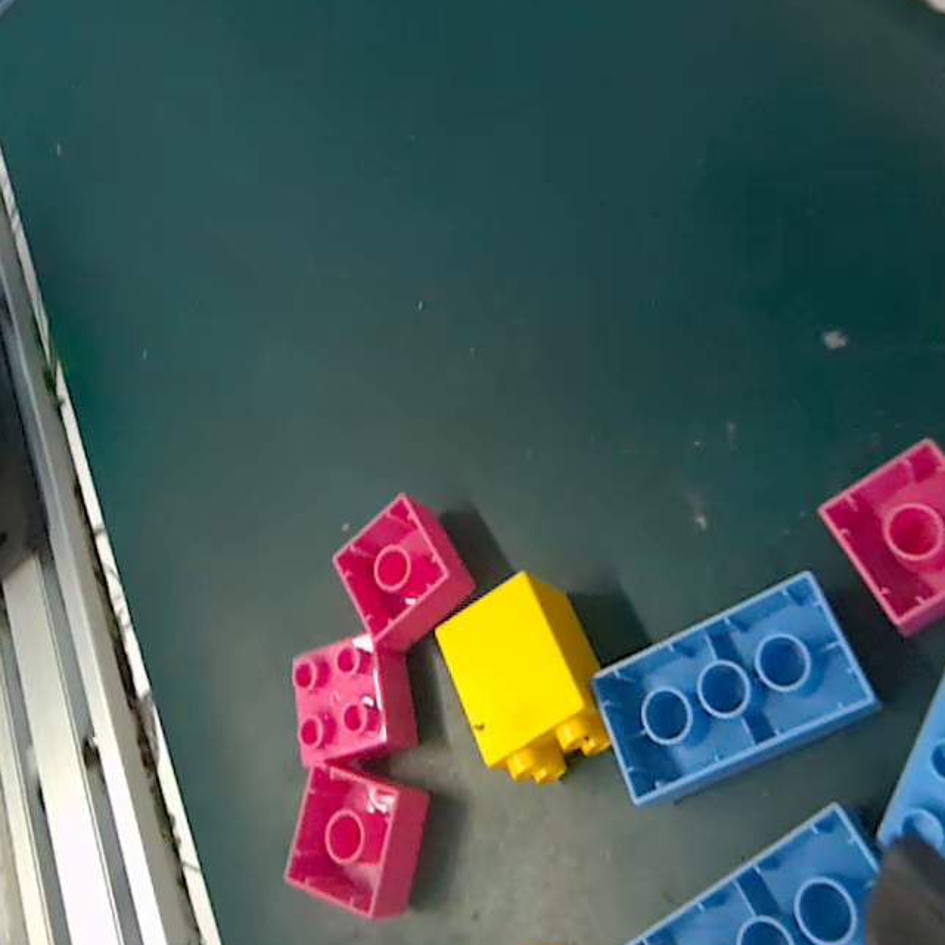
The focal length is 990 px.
the pink brick located at column 356, row 839 aperture needed (cm) ... 3.8
farther of the pink lego located at column 925, row 544 and the pink brick located at column 356, row 839 ... pink brick
